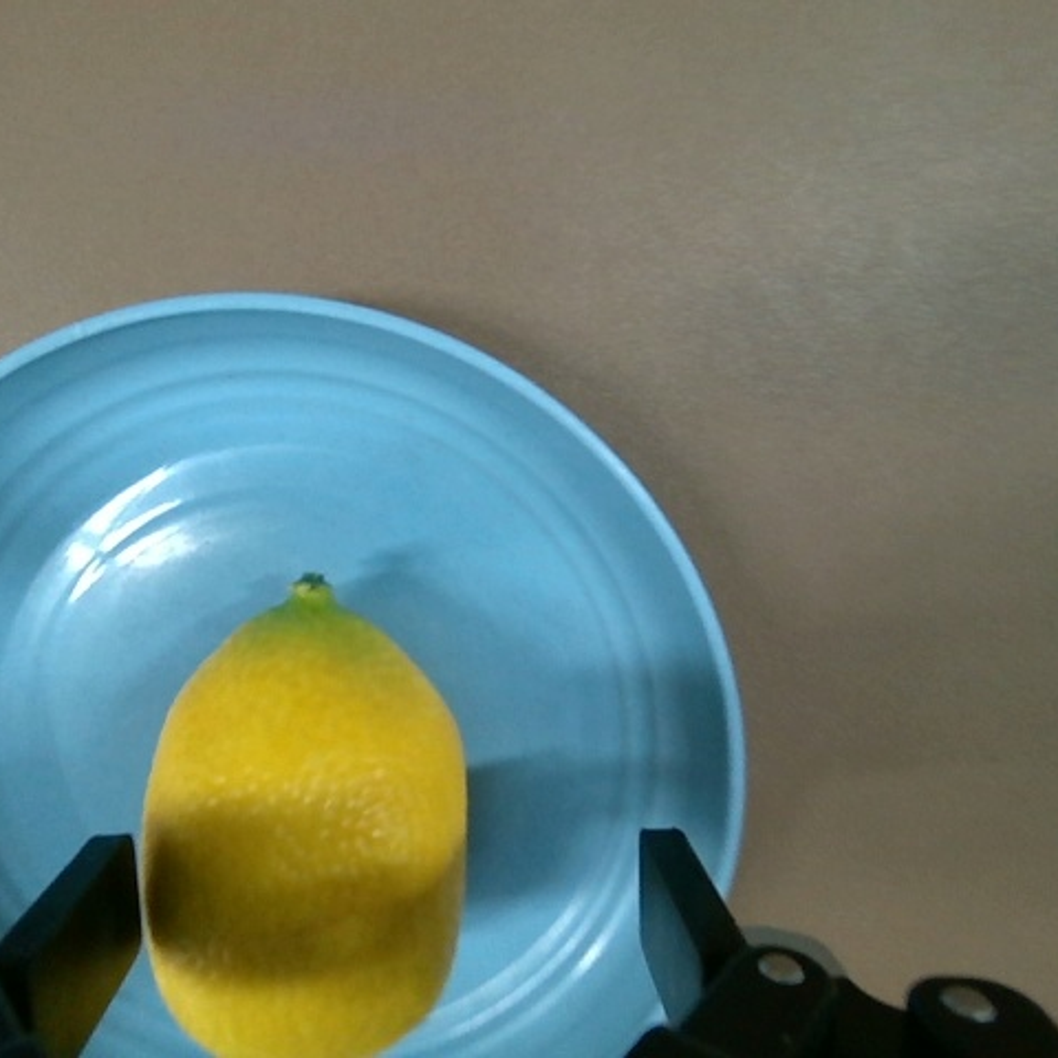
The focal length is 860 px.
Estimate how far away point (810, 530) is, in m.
0.185
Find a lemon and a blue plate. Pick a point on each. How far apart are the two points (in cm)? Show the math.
Lemon: at (307, 781), depth ≈ 14.2 cm
Blue plate: at (131, 483), depth ≈ 18.4 cm
Offset in the image plane ≈ 6.9 cm
Depth offset = 18.4 - 14.2 = 4.2 cm
Distance = sqrt(offset in the image plane^2 + depth offset^2) = sqrt(6.9^2 + 4.2^2) = 8.1 cm
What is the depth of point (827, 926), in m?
0.200
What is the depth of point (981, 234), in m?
0.173
